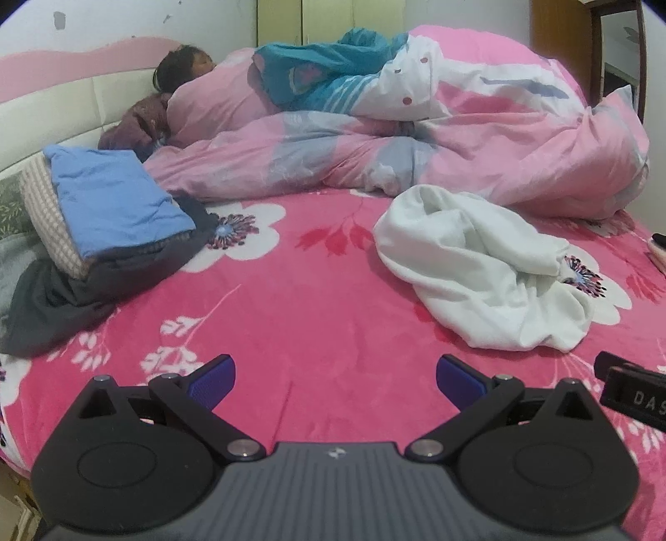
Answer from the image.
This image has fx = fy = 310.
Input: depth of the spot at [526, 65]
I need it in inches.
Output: Looks like 21.3 inches.
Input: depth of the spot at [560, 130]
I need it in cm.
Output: 48.3 centimetres or so.
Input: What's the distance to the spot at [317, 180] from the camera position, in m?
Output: I'd say 0.678 metres.
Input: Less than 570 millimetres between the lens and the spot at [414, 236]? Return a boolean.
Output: True
